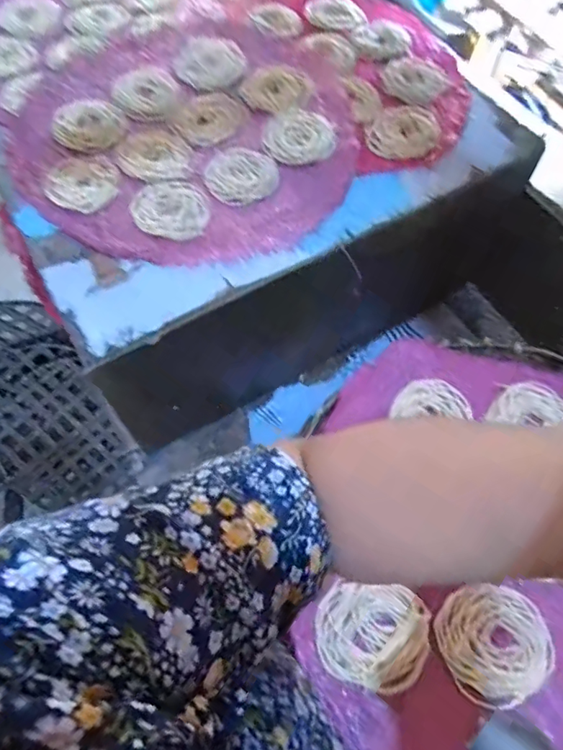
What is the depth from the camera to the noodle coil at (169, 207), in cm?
49.3
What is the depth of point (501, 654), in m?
0.348
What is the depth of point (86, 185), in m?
0.499
